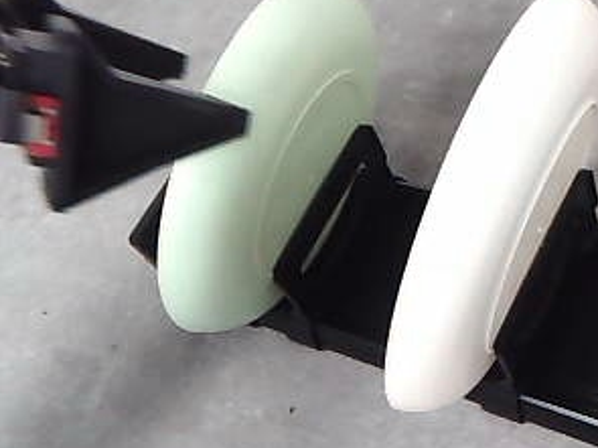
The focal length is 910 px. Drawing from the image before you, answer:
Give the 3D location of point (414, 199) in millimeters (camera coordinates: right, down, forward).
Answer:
(71, -15, 563)

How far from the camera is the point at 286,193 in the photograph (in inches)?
18.22

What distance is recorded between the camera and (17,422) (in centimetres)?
60.2

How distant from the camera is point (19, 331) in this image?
64.9cm

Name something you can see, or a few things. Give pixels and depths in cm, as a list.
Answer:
- green plate (274, 146): 42.8 cm

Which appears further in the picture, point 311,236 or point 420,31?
point 420,31

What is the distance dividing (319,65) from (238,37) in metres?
0.043

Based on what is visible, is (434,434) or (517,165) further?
(434,434)

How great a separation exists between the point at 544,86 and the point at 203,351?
12.03 inches

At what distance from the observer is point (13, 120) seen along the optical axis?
34.1cm

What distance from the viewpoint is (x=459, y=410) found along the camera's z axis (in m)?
0.475

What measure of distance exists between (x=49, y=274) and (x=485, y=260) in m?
0.411

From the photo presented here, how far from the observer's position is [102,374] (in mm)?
596

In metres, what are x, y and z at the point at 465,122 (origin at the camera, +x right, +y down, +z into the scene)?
(0.060, -0.036, 0.329)

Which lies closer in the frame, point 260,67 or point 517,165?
point 517,165

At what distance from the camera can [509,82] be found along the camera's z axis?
0.330 metres

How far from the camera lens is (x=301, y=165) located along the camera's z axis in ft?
1.524

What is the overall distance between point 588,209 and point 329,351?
169mm
